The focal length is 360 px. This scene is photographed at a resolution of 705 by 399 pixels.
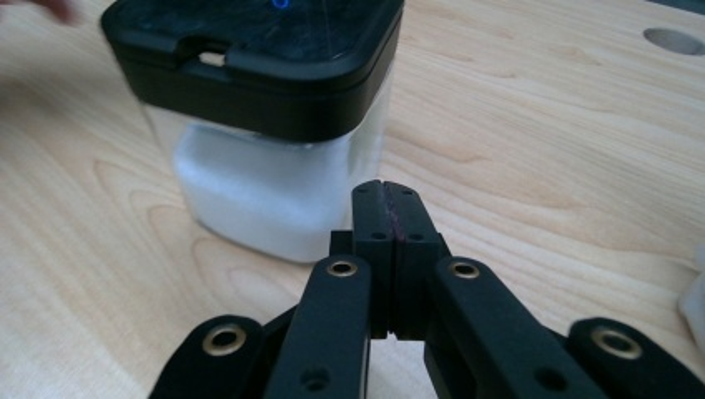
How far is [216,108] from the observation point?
0.094 meters

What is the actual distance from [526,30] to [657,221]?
197 millimetres

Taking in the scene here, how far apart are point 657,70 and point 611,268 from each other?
206mm

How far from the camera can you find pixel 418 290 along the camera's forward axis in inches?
3.17

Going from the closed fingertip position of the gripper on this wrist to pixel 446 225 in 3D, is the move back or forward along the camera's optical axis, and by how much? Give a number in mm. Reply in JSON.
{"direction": "forward", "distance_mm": 50}

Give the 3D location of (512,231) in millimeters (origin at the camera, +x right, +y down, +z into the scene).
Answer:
(73, 14, 162)

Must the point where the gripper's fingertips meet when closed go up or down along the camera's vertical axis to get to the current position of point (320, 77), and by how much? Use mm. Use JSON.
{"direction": "up", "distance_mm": 37}

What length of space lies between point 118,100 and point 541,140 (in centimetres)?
24.5

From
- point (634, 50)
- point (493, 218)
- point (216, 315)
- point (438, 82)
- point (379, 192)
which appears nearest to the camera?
point (379, 192)

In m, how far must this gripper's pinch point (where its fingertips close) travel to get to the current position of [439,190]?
0.074

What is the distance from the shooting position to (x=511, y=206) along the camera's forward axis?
0.563ft

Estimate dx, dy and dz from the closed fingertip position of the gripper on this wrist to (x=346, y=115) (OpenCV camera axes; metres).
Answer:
(-0.010, -0.031, -0.016)

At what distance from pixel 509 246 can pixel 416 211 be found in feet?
0.279

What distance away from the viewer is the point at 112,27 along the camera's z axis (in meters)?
0.092

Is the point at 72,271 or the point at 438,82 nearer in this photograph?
the point at 72,271

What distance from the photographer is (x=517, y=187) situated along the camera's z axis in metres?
0.180

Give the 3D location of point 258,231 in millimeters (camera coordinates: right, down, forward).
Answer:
(-35, 12, 136)

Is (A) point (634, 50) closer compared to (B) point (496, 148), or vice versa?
(B) point (496, 148)

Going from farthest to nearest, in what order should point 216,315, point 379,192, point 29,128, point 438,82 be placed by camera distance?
point 438,82
point 29,128
point 216,315
point 379,192

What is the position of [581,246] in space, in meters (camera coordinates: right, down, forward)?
(0.102, 0.021, 0.159)

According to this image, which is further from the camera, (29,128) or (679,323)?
(29,128)

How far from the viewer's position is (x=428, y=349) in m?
0.081

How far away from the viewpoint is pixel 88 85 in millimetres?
216

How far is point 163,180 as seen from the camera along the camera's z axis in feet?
0.561

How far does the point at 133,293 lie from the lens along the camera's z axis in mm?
134

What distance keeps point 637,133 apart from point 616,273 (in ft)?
0.371

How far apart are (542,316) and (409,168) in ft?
0.291
